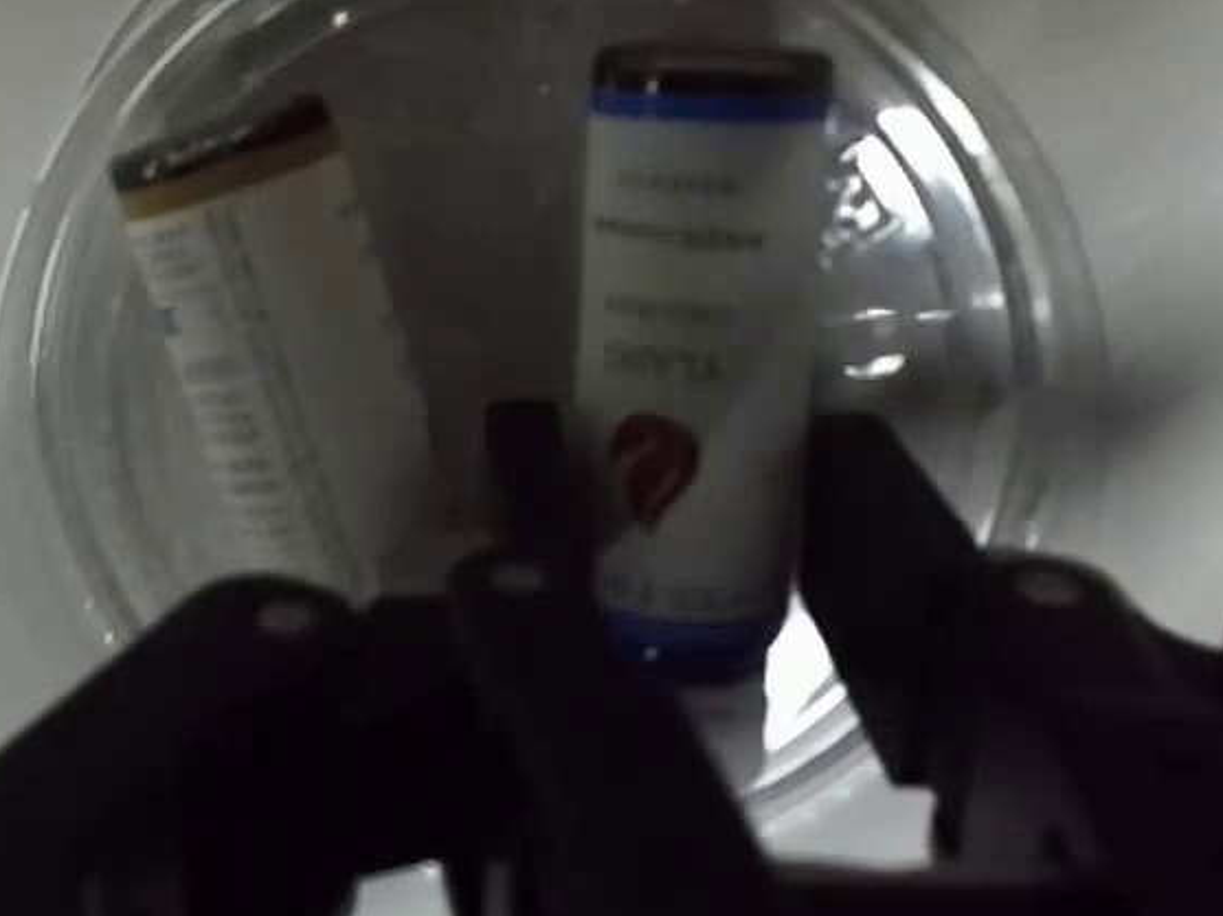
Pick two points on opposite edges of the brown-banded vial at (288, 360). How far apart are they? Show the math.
Physical size ≈ 2.4 cm
Opposite edges: (180, 393), (397, 329)
Size in pixels = √((397 − 180)² + (393 − 329)²) = 226 px
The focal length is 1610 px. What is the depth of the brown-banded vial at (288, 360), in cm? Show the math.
Distance from the camera = focal length × physical size ÷ size in pixels = 1610 × 2.4 ÷ 226 = 17.1 cm
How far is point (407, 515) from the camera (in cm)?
17.4
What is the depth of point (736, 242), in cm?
14.7
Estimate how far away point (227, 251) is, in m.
0.161
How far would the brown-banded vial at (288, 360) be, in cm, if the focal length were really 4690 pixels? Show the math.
Distance from the camera = focal length × physical size ÷ size in pixels = 4690 × 2.4 ÷ 226 = 49.8 cm
